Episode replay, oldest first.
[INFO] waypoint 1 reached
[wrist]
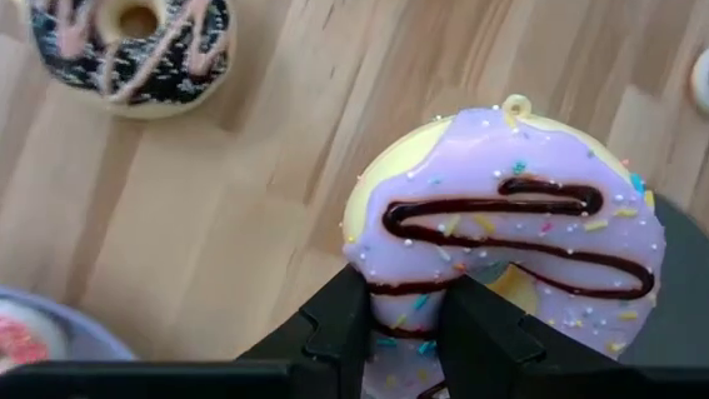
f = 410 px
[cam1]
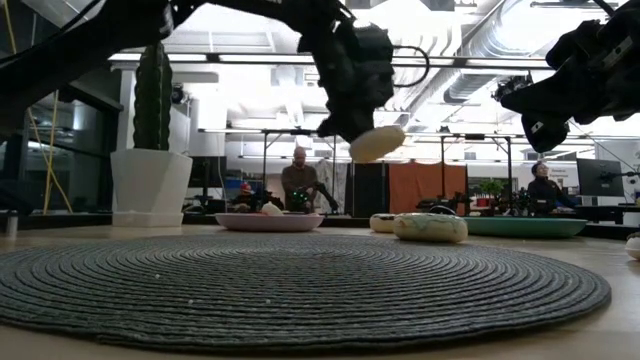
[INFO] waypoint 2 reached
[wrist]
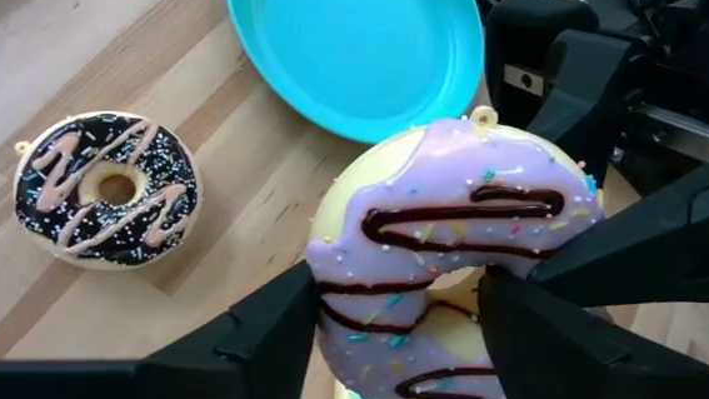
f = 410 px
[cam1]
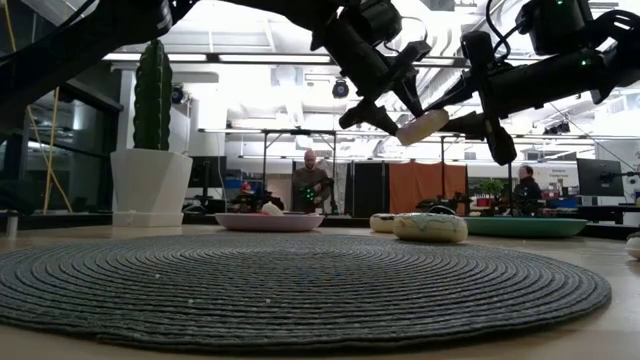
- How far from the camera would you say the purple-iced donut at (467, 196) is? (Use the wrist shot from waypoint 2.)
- 8.6 cm
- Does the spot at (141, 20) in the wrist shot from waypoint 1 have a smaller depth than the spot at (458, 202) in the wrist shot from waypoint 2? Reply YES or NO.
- NO
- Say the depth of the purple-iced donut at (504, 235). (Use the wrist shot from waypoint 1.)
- 8.4 cm
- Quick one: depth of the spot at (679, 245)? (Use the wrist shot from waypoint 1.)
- 28.7 cm
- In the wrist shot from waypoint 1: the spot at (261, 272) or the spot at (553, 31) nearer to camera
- the spot at (261, 272)
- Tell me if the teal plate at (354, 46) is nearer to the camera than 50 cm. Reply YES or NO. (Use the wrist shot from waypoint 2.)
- YES
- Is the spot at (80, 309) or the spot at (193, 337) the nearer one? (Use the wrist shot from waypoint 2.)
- the spot at (193, 337)
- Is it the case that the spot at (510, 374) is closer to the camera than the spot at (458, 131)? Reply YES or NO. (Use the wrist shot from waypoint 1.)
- YES
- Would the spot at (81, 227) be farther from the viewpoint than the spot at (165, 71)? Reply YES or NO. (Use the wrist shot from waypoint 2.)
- NO
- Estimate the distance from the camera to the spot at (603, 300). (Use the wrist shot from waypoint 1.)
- 9.0 cm
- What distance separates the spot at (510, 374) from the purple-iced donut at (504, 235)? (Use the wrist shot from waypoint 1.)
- 3.2 cm
